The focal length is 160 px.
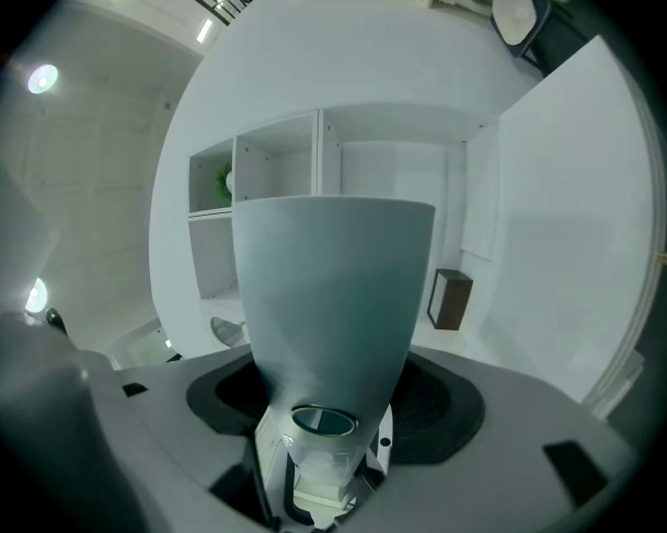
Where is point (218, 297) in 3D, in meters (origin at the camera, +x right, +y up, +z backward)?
(-0.589, -0.160, -0.741)

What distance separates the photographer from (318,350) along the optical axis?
0.06 metres

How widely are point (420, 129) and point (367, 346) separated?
67.3cm

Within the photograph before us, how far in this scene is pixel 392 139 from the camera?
519mm

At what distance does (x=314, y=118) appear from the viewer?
1.234ft

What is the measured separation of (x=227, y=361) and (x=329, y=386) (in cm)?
5.1

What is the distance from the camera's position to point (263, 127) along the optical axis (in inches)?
16.19

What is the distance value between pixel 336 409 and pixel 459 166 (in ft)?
2.48

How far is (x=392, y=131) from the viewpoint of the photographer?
467 mm

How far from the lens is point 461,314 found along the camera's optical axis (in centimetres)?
48.5

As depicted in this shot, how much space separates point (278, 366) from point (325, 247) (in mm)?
59

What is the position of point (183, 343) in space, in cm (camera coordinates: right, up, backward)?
(-176.4, -92.1, -144.7)

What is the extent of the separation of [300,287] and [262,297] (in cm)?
1.7

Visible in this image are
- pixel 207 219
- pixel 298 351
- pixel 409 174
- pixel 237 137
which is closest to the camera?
pixel 298 351

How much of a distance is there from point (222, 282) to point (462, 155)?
125.7 centimetres

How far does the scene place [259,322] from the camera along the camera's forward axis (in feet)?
0.21

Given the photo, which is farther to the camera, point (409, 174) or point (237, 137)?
point (409, 174)

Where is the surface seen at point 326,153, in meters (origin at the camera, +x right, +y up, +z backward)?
(-0.018, 0.330, -0.427)

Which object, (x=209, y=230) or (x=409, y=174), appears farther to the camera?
(x=209, y=230)

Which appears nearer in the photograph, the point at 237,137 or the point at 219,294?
the point at 237,137

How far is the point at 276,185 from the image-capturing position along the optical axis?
2.263ft

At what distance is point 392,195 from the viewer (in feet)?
1.94

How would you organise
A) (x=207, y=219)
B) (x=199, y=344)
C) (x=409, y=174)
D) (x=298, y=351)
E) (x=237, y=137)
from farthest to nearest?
(x=199, y=344)
(x=207, y=219)
(x=409, y=174)
(x=237, y=137)
(x=298, y=351)
